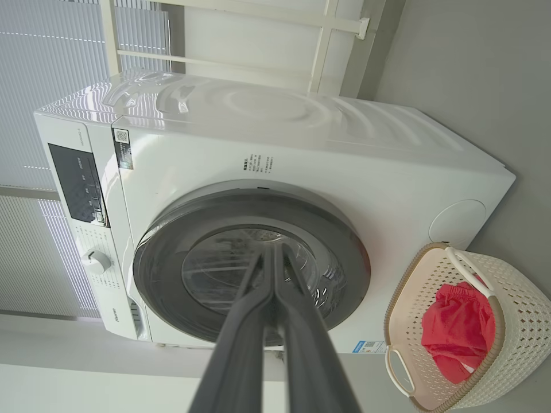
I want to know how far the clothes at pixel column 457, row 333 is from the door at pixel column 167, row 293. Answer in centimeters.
56.7 cm
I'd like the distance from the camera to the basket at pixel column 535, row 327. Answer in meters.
0.384 m
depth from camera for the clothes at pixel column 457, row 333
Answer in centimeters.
45.8 cm
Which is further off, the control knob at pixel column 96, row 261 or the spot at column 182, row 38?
the spot at column 182, row 38
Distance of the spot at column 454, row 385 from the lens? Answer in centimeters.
53.4 cm
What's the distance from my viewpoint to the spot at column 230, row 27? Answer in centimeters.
126.9 cm
